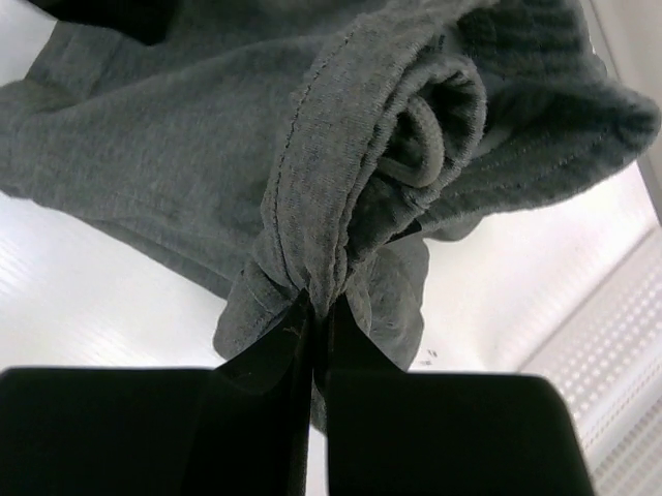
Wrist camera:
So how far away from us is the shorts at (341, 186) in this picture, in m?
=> ~0.115 m
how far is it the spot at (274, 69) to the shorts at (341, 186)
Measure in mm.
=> ~172 mm
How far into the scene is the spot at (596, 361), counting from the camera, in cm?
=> ~35.0 cm
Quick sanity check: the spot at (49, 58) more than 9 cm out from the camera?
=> Yes
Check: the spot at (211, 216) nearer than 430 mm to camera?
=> Yes
